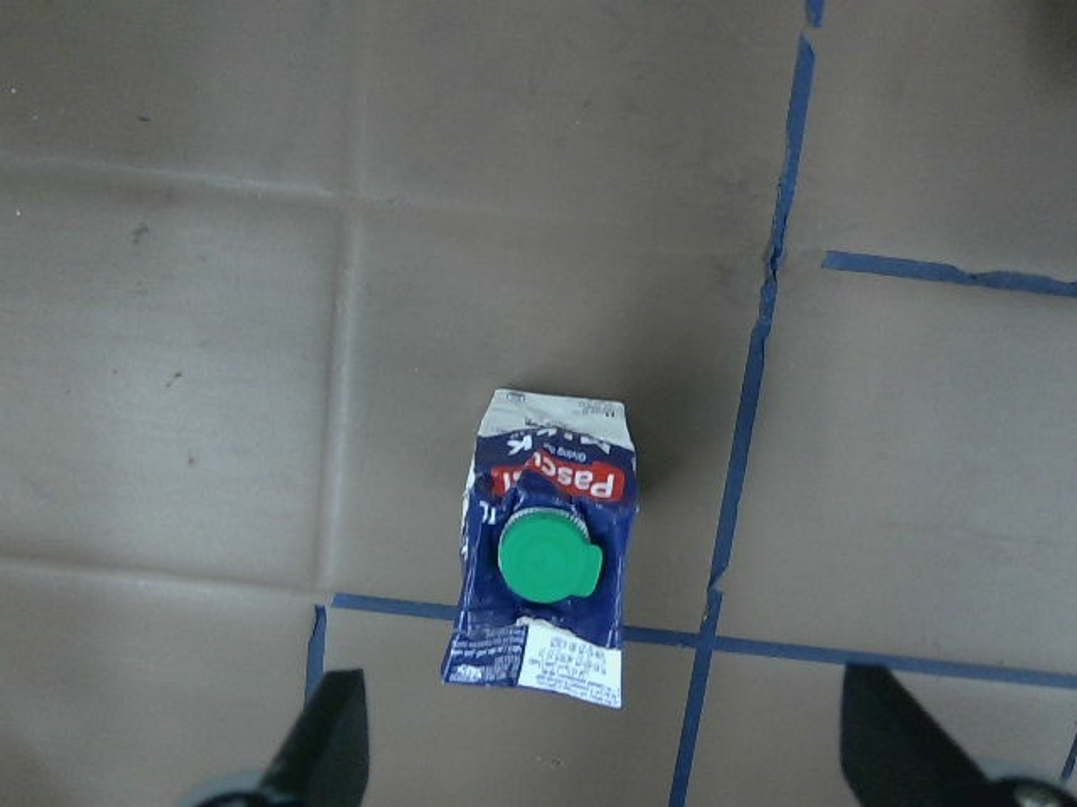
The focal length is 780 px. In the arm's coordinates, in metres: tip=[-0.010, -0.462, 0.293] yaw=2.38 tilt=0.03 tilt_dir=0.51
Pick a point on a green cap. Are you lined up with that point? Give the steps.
Green cap: pixel (547, 555)
Where the gripper would land: (582, 537)
Offset right in the picture ≈ -0.012 m
Offset up in the picture ≈ -0.006 m
Picture right, in the arm's axes = (cos(yaw), sin(yaw)) = (cos(2.38), sin(2.38)) = (-0.724, 0.690)
Picture up, in the arm's axes = (-sin(yaw), cos(yaw)) = (-0.690, -0.724)
Move = offset right × picture right + offset up × picture up = -0.012 × (-0.724, 0.690) + (-0.006) × (-0.690, -0.724) = (0.013, -0.004) m
Target = tip + move = (-0.010, -0.462) + (0.013, -0.004) = (0.003, -0.466) m
Length of the move = √(0.013² + (-0.004)²) = 0.014 m
Lined up (within 0.02 m)? 0.014 < 0.02, so yes
